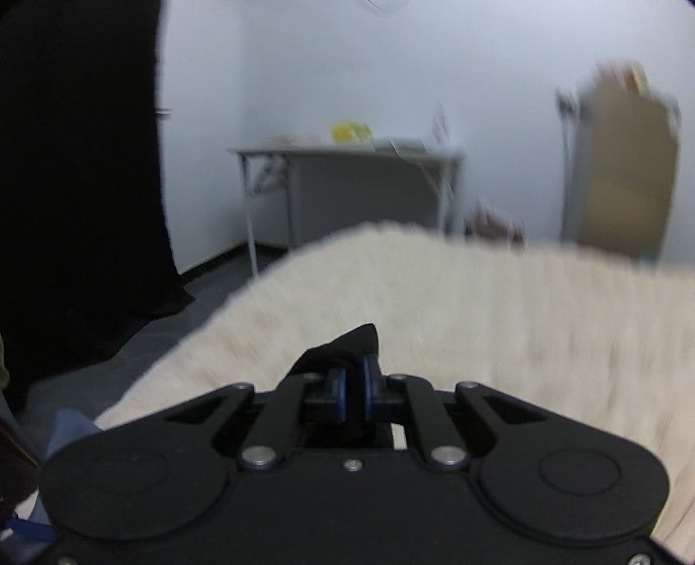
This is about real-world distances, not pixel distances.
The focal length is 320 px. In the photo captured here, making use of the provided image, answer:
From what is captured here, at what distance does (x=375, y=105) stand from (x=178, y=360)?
1.513 meters

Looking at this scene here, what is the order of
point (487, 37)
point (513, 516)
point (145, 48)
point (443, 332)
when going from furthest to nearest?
point (487, 37)
point (145, 48)
point (443, 332)
point (513, 516)

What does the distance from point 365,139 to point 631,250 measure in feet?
4.104

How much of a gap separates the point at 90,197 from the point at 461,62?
1.739 m

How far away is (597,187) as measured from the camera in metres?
0.864

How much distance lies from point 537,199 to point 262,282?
4.331 feet

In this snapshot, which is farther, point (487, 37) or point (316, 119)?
point (316, 119)

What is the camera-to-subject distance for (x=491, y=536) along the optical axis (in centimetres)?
3.4

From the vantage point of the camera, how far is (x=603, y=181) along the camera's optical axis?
84.3cm

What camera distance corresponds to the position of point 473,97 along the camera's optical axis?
124.8 centimetres

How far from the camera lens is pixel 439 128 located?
4.281 feet

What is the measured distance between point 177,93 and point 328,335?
168.7 cm

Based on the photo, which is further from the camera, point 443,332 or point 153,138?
point 153,138

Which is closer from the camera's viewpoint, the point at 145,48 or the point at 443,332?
the point at 443,332

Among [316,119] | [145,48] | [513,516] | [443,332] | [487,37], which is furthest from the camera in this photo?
[316,119]

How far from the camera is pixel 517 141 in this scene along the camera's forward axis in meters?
1.247

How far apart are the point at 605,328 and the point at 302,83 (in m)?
1.811

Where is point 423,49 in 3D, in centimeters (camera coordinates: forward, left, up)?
(123.6, -33.2, 113.9)

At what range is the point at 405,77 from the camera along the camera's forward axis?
133.4 centimetres

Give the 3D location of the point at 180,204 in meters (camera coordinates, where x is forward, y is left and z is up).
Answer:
(1.588, 0.984, 0.453)

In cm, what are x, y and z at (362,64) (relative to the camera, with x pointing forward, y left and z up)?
(138.5, -3.5, 112.8)

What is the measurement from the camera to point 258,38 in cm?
151.7

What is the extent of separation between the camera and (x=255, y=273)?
1.699 meters
